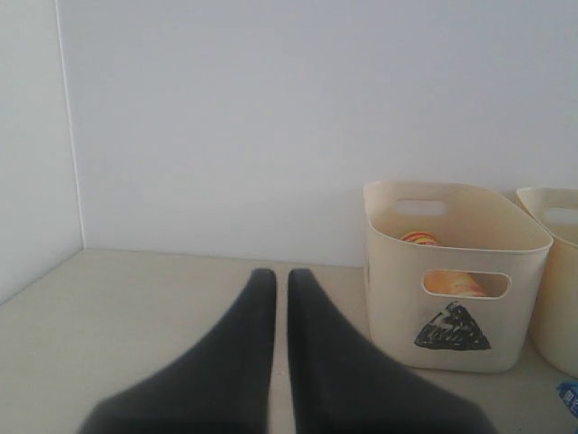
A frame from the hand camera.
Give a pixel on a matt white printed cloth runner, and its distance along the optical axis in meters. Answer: I don't see a matt white printed cloth runner.
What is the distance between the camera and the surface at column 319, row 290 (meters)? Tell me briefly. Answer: Looks like 0.103 meters.
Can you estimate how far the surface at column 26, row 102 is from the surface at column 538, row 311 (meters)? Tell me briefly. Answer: 0.704 meters or so.
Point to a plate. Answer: I don't see the plate anywhere in the frame.
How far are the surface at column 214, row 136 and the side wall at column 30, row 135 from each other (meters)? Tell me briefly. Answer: I get 0.259 meters.
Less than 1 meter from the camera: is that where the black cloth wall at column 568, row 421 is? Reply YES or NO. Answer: I can't see the black cloth wall here.
